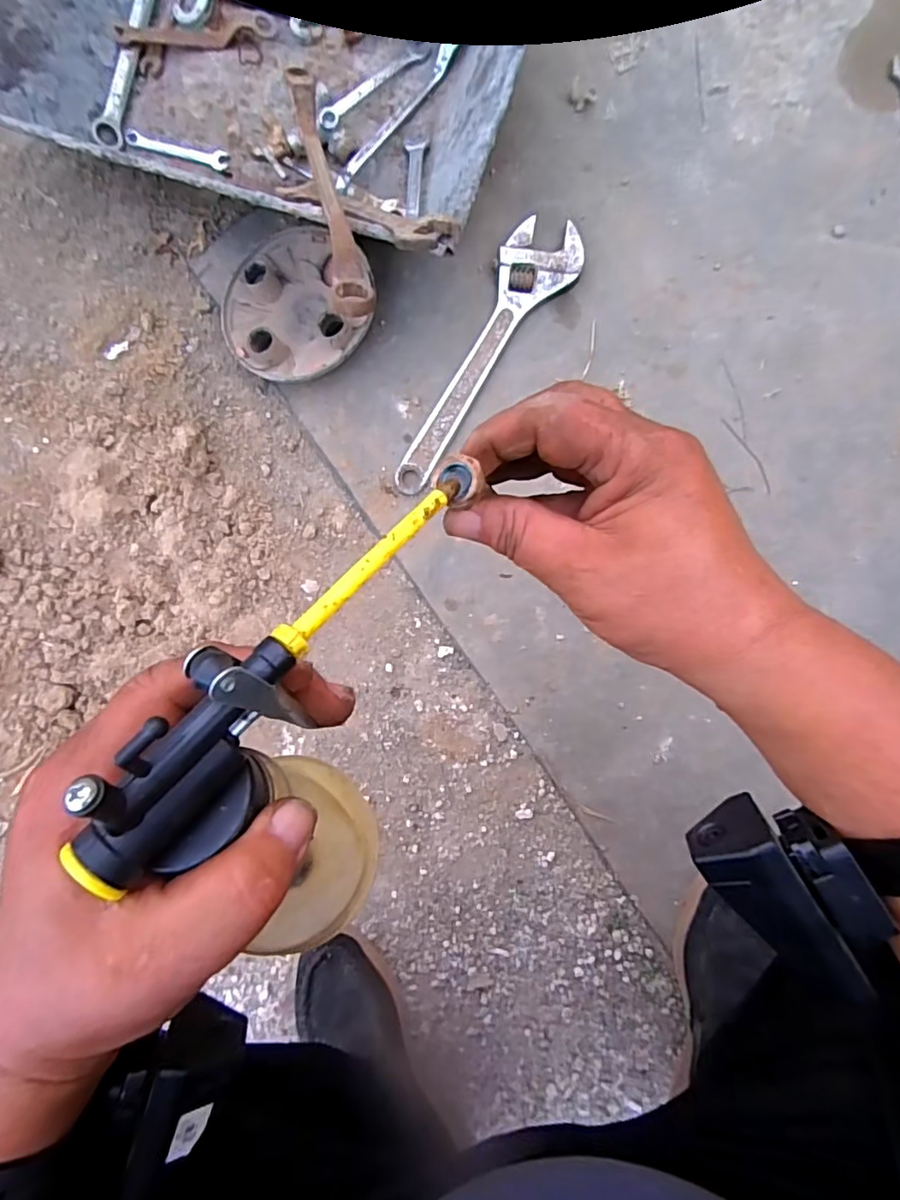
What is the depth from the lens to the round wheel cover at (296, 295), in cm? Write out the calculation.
Opposite edges: (254, 248), (326, 375)
True span parallel to the image plane ≈ 14.1 cm
Apparent span = √((326 - 254)² + (375 - 248)²) = 146 px
Focal length ≈ 570 px
Depth = focal length · true span / apparent span = 570 · 14.1 / 146 = 55.0 cm
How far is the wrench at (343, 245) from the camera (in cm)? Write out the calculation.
Opposite edges: (305, 69), (356, 320)
True span parallel to the image plane ≈ 21.3 cm
Apparent span = √((356 - 305)² + (320 - 69)²) = 256 px
Depth = focal length · true span / apparent span = 570 · 21.3 / 256 = 47.4 cm
